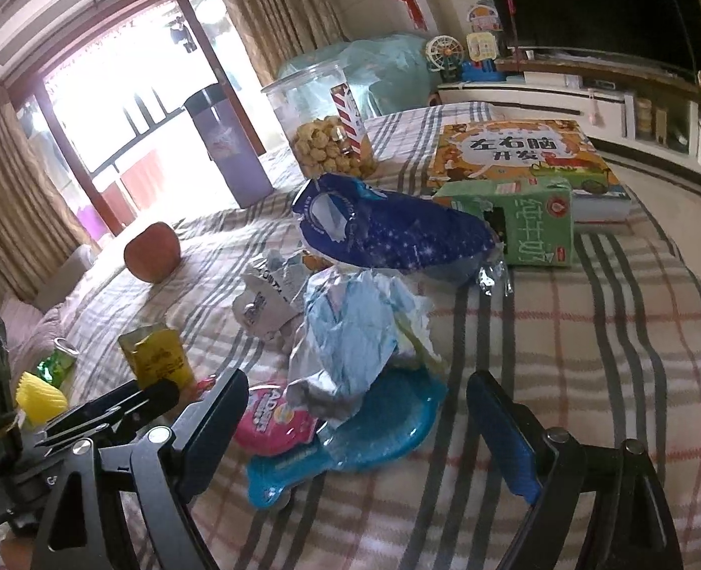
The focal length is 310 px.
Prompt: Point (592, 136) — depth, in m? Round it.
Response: about 1.00 m

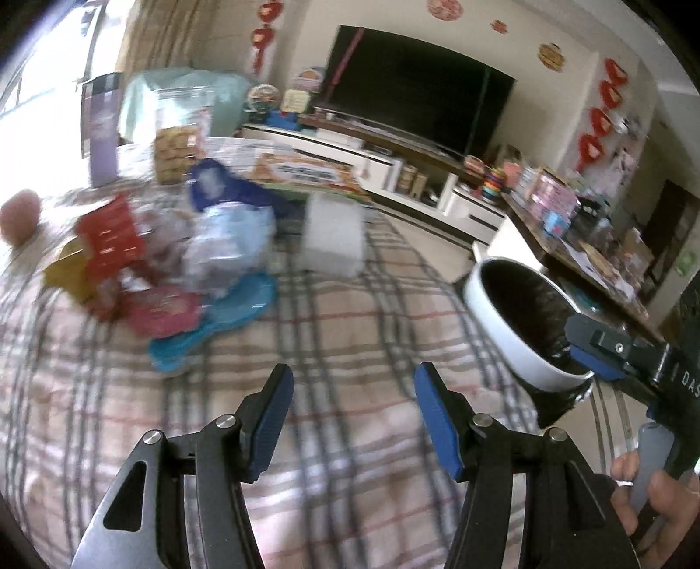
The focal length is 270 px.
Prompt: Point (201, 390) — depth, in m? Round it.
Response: about 0.14 m

